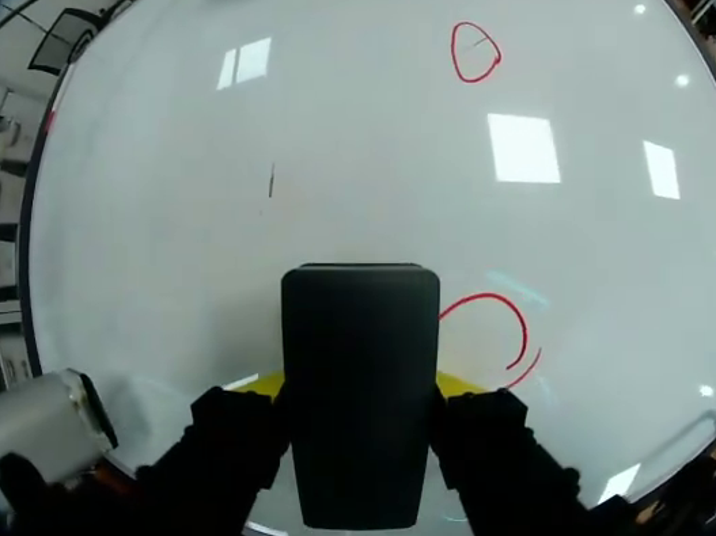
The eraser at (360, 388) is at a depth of 84 millimeters.
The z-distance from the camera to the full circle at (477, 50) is 105 millimeters.
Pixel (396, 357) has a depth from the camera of 84 millimeters.
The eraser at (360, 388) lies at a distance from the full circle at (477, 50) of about 161 millimeters.
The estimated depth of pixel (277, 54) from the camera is 123 millimeters.
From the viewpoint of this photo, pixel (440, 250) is 111 millimeters away.
